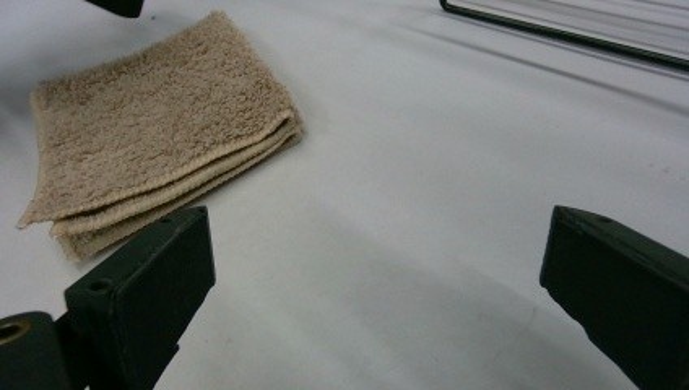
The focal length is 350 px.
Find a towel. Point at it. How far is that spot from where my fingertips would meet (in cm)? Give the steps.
Where the fingertips would meet: pixel (371, 215), depth ≈ 11.2 cm
Towel: pixel (163, 121), depth ≈ 18.4 cm
Forward = object depth − fingertip depth = 18.4 − 11.2 = 7.2 cm
Right of the fingertips ≈ -10.3 cm
Down from the fingertips ≈ -4.5 cm
Distance = √(forward² + right² + down²) = √(7.2² + (-10.3)² + (-4.5)²) = 13.3 cm
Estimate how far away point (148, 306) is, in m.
0.065
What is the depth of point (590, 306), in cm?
7.7
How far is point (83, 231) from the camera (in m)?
0.151
